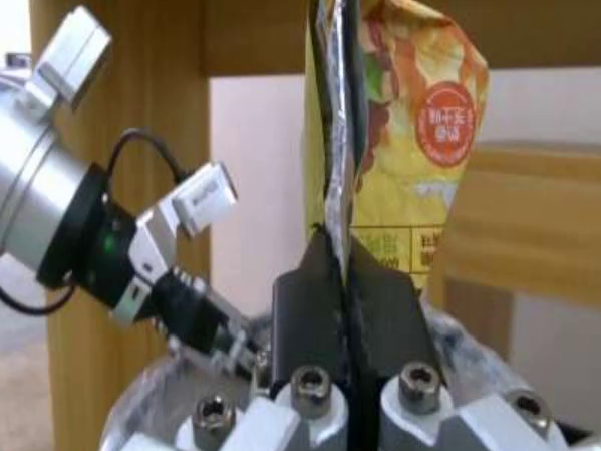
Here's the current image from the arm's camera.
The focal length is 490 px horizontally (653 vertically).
- How much distance separates the camera from the surface at (x=45, y=175)? (Unit: centimetres) A rough figure will do. Spell it out.
- Twenty-seven centimetres
- The surface at (x=576, y=266) and the surface at (x=182, y=125): which is further from the camera?
- The surface at (x=182, y=125)
- I'd like the distance from the camera to the surface at (x=538, y=188). (Unit: centimetres) A rough figure will do. Spell it out.
- Thirty-nine centimetres
